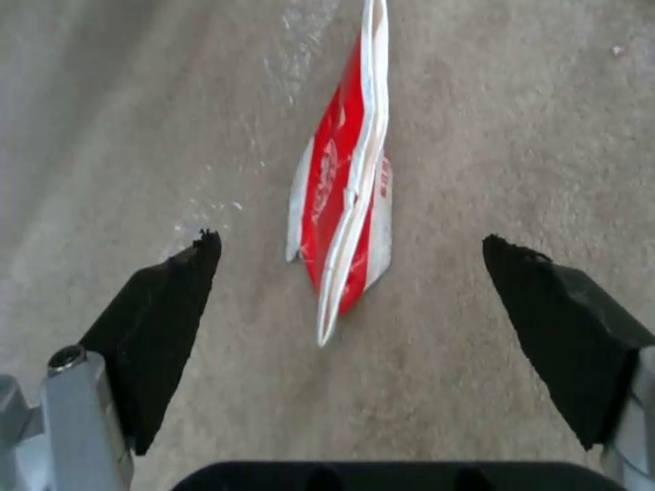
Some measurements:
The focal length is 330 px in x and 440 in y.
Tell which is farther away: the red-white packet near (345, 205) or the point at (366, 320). point at (366, 320)
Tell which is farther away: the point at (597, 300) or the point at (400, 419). point at (400, 419)
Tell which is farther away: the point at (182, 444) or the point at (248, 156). point at (248, 156)
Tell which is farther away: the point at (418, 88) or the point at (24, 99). point at (24, 99)
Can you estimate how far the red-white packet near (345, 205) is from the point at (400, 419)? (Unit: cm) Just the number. 11.7
